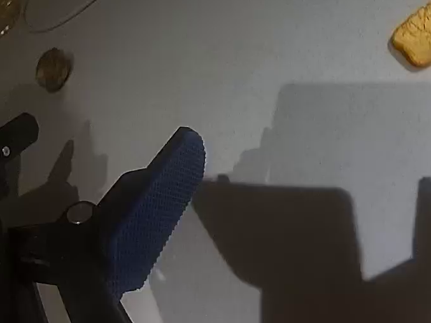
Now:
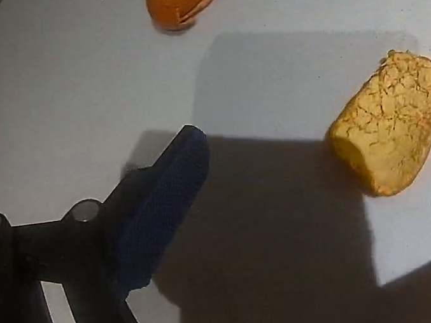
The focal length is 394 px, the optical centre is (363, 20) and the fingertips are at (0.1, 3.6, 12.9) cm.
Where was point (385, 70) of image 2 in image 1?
[428, 6]
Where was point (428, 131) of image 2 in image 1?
out of view
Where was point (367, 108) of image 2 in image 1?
[416, 24]
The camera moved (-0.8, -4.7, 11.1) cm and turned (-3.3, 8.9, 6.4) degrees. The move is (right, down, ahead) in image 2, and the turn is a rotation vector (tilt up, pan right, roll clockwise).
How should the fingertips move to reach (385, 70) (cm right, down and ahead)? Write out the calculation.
In image 1: (428, 6)
Lens distortion: small
With the camera's turn undone = (428, 6) rotated by (3.3, -8.9, -6.4) degrees = (363, -20)
Shift in y = -20 - 70 = -90 px
Pixels from centre = -20 - 20 = -40 px
Depth = (focal length · move down - pixels from centre · move ahead) / shift = (394 · (-4.7) - (-40) · 11.1) / (-90) = (-1851.8 - (-444)) / (-90) = -1407.8 / (-90) = 15.6 cm
Right of the camera = (x - centre x) · depth / focal length = (385 - 363) · 15.6 / 394 = 0.9 cm
Down from the camera = (y - centre y) · depth / focal length = (70 - 20) · 15.6 / 394 = 2.0 cm
Offset = (right, down, depth) - fingertips = (0.9, 2.0, 15.6) - (0.1, 3.6, 12.9) = (0.8, -1.6, 2.7) cm
If I closed now, would that point be between the fingertips? no
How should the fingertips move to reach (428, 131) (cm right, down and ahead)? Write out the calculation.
In image 1: out of view, so can't triangulate
Estimated depth ≈ 13.6 cm
Right of the camera ≈ 2.3 cm
Down from the camera ≈ 4.0 cm
Offset = (right, down, depth) - fingertips = (2.3, 4.0, 13.6) - (0.1, 3.6, 12.9) = (2.2, 0.4, 0.7) cm
If I closed now, would that point be between the fingertips? maybe
